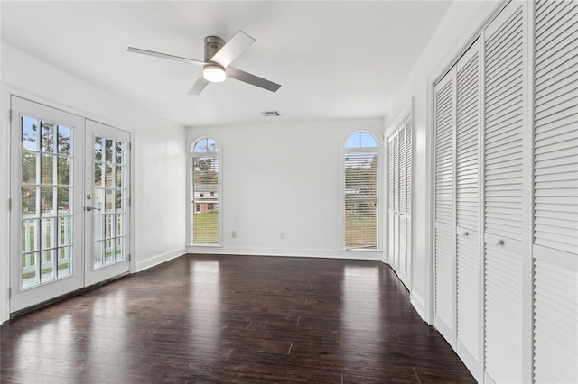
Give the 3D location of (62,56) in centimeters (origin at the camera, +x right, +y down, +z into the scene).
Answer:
(-222, -133, 276)

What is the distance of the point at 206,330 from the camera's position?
246 centimetres

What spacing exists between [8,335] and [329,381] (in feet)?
8.68

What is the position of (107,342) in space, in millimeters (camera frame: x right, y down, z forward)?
(-1455, 1209, 2250)

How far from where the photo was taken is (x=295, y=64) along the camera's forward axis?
2.92 meters

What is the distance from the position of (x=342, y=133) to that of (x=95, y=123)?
151 inches

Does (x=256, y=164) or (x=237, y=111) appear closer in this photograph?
(x=237, y=111)

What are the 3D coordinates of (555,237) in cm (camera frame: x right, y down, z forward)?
(106, 18, 112)

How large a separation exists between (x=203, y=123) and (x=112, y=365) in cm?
428

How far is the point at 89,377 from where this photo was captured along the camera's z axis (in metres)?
1.84

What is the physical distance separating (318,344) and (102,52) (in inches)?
128

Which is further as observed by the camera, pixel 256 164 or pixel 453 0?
pixel 256 164

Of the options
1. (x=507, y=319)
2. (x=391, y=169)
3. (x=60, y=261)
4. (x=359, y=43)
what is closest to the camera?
(x=507, y=319)

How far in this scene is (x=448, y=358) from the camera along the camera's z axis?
2029 millimetres

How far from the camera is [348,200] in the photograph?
5211mm

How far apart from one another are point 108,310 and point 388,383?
2.72m

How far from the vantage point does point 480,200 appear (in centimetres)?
170

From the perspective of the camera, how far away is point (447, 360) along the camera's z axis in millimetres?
2008

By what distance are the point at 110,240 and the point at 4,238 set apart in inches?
53.5

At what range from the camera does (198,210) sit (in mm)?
5766

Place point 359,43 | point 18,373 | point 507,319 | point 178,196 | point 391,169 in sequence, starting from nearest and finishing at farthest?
point 507,319, point 18,373, point 359,43, point 391,169, point 178,196

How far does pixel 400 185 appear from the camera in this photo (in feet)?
12.7

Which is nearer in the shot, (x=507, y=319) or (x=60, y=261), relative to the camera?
(x=507, y=319)
